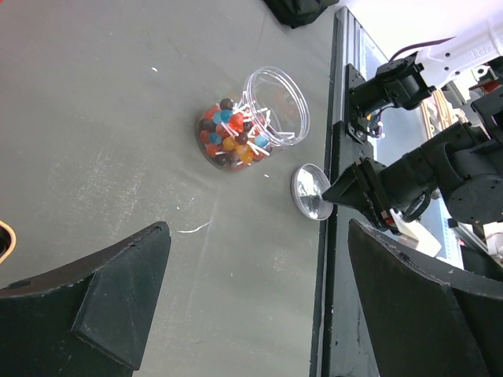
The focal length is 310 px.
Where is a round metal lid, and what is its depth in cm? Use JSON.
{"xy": [310, 181], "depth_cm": 47.6}
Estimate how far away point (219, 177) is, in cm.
35.8
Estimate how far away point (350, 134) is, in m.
0.595
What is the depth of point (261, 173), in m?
0.408
